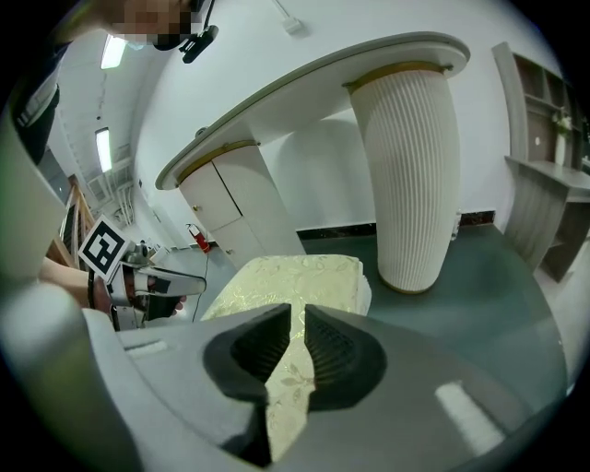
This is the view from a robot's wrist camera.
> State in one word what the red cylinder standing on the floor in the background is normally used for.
Firefighting
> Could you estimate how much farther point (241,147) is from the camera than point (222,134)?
14.8 cm
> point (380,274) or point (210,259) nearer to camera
point (380,274)
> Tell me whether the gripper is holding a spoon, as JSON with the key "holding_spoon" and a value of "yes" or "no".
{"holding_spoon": "no"}
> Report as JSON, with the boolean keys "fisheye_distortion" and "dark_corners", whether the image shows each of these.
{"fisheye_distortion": true, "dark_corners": true}
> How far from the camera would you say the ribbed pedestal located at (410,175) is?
26.1 cm
